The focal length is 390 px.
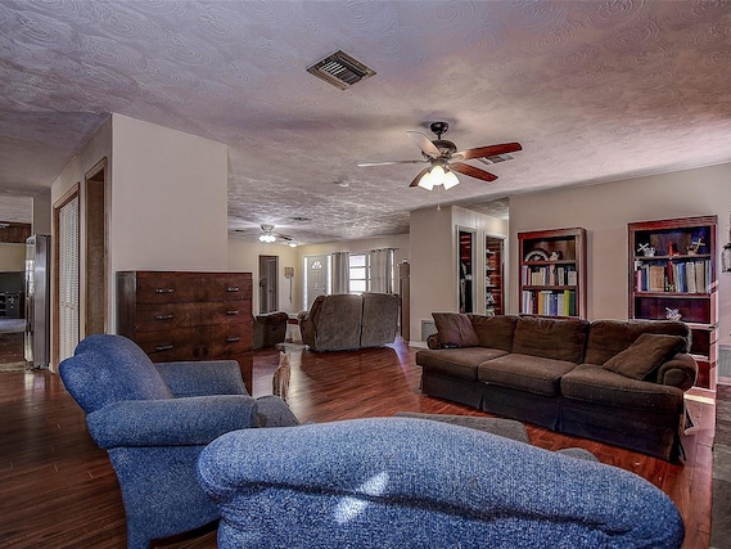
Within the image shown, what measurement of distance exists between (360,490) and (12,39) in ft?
8.88

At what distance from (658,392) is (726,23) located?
2167 millimetres

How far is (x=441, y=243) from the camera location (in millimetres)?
6524

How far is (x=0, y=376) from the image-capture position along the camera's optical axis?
4837 millimetres

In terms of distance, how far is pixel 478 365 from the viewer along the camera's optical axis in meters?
3.52

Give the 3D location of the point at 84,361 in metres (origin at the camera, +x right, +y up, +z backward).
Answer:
(-1.09, -0.34, -1.54)

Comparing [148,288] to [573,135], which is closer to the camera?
[148,288]

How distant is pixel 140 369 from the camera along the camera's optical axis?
1.78 metres

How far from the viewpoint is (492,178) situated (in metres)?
3.53

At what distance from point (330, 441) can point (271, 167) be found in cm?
400

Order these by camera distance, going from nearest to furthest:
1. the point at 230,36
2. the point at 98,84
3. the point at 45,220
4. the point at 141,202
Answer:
the point at 230,36, the point at 98,84, the point at 141,202, the point at 45,220

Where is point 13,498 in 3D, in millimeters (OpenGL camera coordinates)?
(-1925, -1224, -2199)

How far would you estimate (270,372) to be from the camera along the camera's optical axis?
5.17m

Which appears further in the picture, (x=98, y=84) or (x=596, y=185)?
(x=596, y=185)

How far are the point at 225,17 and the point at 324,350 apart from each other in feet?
17.6

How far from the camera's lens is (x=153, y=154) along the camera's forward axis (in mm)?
3102

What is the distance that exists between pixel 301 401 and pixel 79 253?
2556 millimetres

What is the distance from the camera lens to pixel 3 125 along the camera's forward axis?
316 centimetres

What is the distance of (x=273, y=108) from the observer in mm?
2782

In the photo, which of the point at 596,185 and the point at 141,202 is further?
the point at 596,185

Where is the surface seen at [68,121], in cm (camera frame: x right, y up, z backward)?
(-228, 118, -308)

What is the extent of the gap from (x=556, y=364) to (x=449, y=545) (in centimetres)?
319

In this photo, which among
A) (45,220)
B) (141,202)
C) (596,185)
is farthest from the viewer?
(45,220)
